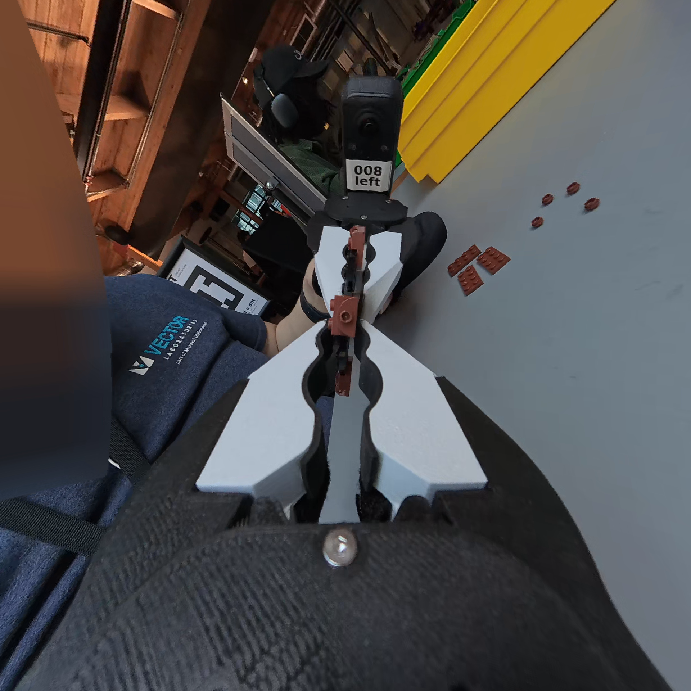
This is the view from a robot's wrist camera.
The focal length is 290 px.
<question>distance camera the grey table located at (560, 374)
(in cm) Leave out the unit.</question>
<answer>15.2</answer>
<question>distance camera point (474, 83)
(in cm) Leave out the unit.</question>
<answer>36.7</answer>
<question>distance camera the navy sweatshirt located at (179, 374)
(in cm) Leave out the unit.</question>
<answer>28.6</answer>
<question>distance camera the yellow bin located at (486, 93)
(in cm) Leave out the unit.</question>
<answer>37.4</answer>
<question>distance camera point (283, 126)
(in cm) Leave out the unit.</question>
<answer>92.4</answer>
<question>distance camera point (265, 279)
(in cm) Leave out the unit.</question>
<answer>303.1</answer>
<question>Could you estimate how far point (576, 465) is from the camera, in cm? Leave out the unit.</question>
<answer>12.6</answer>
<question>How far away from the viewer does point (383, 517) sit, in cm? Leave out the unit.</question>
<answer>18.4</answer>
